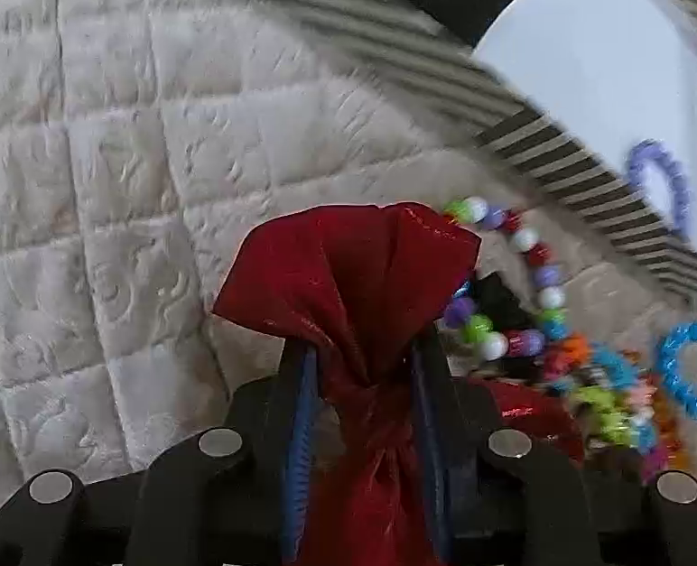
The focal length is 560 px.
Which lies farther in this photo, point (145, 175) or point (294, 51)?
point (294, 51)

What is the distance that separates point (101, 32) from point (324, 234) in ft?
0.352

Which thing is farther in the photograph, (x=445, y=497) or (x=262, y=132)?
(x=262, y=132)

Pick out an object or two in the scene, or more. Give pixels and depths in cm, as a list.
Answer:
- red fabric pouch (367, 304): 11.8 cm

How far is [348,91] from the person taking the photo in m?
0.194

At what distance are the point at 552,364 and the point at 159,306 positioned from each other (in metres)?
0.138

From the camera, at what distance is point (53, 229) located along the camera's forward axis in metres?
0.138

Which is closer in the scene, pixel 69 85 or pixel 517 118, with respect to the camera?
pixel 69 85

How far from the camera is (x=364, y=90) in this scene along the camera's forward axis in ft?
0.648

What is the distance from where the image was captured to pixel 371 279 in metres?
0.118

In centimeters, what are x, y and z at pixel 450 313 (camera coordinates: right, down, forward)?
(3.2, 1.0, 17.3)

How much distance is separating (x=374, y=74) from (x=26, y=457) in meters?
0.176

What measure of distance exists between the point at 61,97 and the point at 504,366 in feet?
0.547

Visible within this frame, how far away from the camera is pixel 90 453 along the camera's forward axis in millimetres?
134

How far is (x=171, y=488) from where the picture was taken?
0.236ft

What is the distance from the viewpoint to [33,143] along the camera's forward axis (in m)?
0.138

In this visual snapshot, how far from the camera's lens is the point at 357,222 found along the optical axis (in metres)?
0.120

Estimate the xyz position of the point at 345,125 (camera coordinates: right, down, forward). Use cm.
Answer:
(-0.1, -5.5, 19.1)
